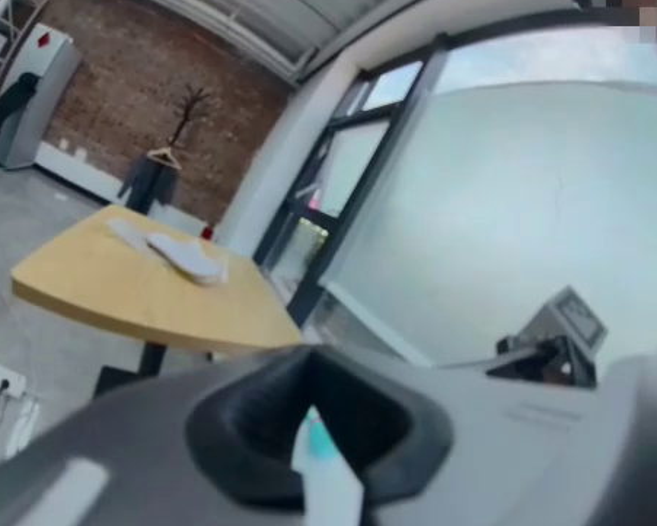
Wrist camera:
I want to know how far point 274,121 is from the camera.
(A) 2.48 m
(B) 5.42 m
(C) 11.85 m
A
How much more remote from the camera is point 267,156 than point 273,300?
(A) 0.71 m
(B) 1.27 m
B
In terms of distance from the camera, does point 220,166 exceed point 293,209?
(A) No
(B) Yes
B
